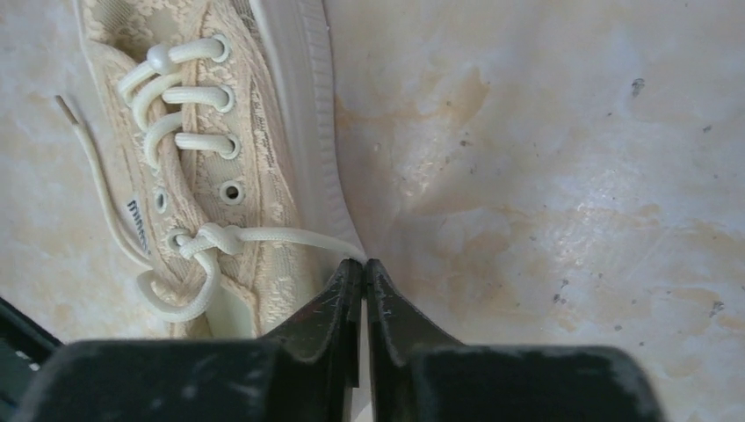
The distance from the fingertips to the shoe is 8.8 cm.
